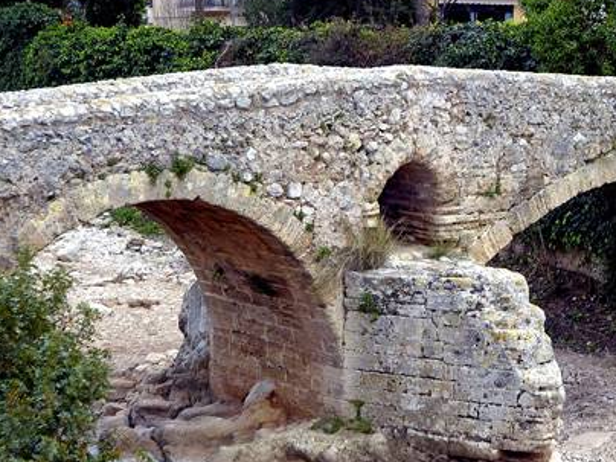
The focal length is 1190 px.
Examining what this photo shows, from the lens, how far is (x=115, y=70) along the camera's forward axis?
81.9ft

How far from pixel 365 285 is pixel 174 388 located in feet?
12.0

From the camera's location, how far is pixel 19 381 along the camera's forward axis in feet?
20.2

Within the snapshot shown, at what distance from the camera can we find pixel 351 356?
11.4 metres

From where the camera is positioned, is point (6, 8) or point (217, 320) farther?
point (6, 8)

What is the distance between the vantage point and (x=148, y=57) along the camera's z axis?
24380mm

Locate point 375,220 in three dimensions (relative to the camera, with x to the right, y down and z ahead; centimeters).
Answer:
(64, -10, 1130)

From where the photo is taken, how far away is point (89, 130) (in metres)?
9.49

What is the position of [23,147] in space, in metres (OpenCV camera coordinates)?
(-2.10, -0.61, 9.18)

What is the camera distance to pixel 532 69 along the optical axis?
1896cm

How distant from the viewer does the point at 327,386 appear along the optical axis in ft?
37.9

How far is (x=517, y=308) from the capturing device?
1067 cm

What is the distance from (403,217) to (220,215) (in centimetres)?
208

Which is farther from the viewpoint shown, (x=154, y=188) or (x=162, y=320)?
(x=162, y=320)

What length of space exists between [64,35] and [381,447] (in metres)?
17.3

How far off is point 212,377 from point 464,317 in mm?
3772

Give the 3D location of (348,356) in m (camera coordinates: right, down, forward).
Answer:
(0.38, 1.19, 11.37)

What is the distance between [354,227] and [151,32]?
47.4 ft

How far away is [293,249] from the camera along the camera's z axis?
426 inches

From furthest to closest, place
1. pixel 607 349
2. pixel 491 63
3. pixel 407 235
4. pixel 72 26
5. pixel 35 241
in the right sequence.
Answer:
1. pixel 72 26
2. pixel 491 63
3. pixel 607 349
4. pixel 407 235
5. pixel 35 241

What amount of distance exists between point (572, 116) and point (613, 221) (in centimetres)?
470

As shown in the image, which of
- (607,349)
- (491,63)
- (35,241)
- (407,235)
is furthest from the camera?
(491,63)

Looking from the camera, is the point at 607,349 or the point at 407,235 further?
the point at 607,349
